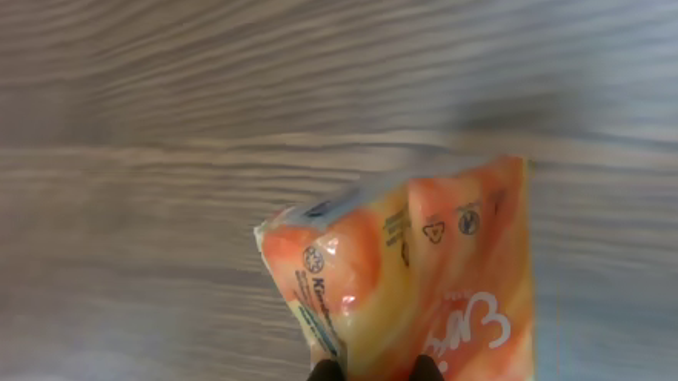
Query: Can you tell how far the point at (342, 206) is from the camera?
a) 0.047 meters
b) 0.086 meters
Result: b
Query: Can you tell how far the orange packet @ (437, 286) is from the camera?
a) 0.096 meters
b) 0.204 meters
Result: a
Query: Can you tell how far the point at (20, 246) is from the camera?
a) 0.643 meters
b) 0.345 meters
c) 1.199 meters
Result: b
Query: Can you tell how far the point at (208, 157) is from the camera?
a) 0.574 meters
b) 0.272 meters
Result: b
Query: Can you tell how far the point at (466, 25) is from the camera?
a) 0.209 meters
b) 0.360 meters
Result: a
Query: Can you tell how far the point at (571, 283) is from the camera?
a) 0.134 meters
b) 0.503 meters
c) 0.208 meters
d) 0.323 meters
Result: c
